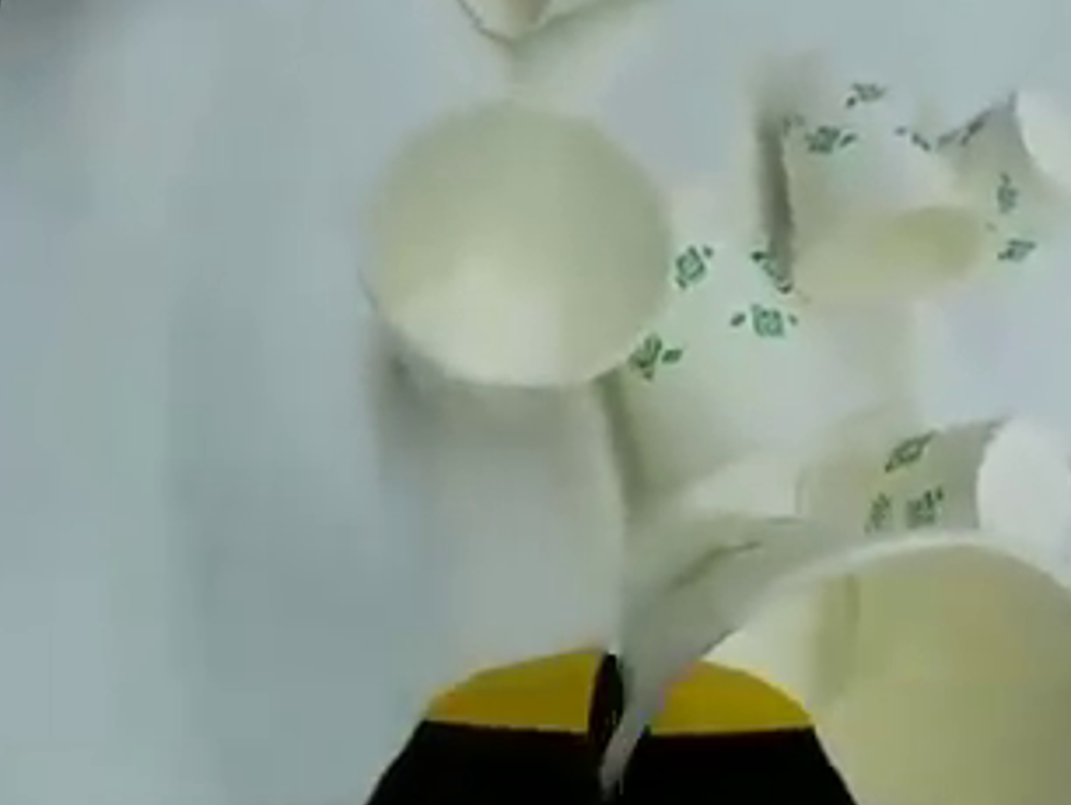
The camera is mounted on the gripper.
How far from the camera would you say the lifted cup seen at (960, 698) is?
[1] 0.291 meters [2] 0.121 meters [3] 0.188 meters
2
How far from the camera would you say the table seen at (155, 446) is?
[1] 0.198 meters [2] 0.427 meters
1
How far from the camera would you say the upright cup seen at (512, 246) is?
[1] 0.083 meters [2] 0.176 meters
2
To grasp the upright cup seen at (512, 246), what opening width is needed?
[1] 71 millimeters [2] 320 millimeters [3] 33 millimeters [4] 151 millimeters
1
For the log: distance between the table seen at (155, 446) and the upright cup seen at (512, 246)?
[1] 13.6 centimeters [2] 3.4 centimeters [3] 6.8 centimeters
1
